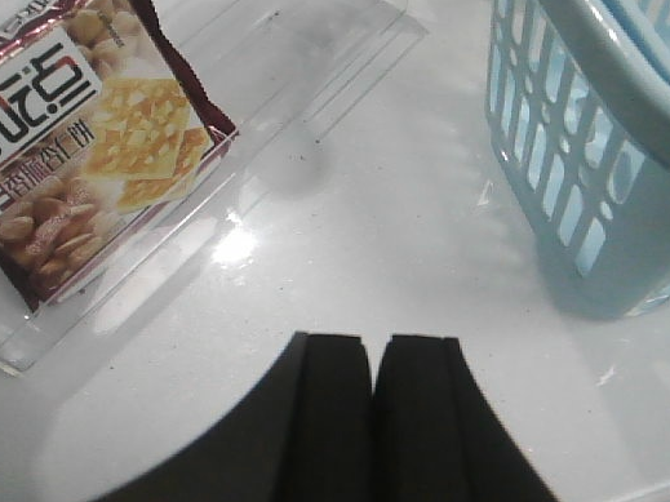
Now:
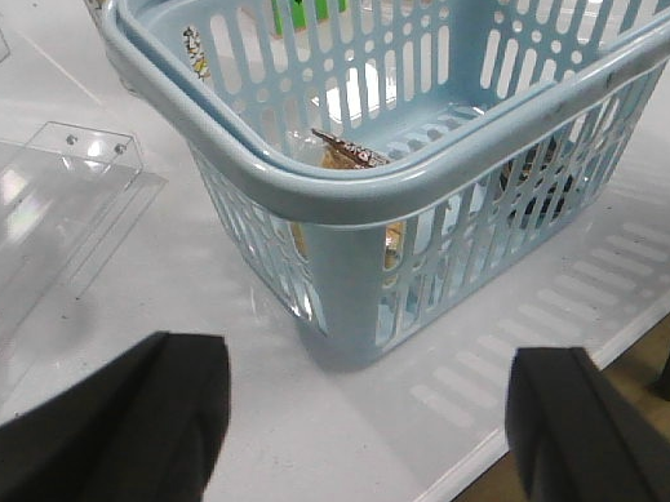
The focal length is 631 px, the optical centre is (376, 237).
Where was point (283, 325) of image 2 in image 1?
[520, 240]
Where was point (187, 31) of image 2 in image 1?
out of view
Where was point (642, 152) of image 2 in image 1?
out of view
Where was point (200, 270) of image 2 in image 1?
[445, 149]
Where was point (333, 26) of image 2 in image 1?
out of view
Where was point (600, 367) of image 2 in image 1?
out of view
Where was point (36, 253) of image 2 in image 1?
[284, 79]
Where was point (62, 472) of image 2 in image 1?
on the gripper
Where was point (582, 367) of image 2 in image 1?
on the gripper
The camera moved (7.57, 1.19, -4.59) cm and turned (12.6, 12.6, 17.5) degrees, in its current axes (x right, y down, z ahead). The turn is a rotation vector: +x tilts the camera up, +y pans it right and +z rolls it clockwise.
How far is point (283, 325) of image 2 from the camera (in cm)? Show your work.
Match in image 1: (520, 240)
Lens distortion: small
Corrected for the turn = (520, 240) rotated by (-12.6, -12.6, -17.5) degrees = (397, 355)
Parallax in x = 397 - 283 = 114 px
Pixels from centre = 397 - 376 = 21 px
Depth = (focal length * move right - pixels from centre * move ahead) / parallax = (631 * 7.57 - 21 * (-4.59)) / 114 = (4776.67 - (-96.39)) / 114 = 4873.06 / 114 = 42.7 cm
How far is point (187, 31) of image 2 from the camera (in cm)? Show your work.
Match in image 1: out of view, so can't triangulate
Depth ~ 37.5 cm
